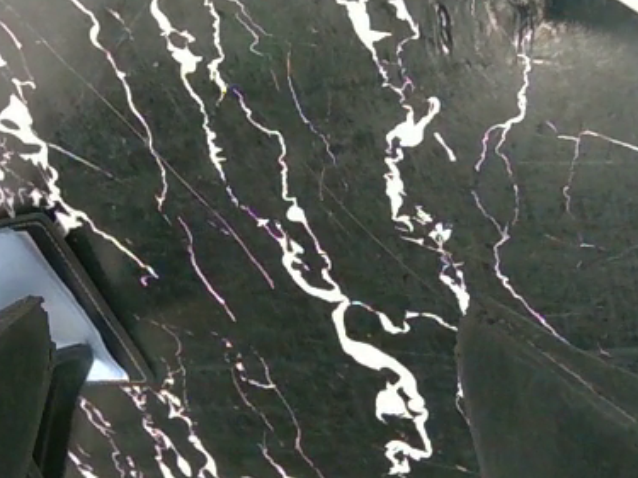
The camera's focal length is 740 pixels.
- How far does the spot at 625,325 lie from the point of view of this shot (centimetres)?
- 26.0 centimetres
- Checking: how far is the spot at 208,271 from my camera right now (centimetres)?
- 30.8 centimetres
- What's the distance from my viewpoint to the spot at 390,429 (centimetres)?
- 32.7 centimetres
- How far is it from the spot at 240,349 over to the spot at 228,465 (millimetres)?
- 87 millimetres
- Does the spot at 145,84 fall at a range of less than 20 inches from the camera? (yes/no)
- yes
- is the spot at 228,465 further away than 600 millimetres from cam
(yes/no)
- no
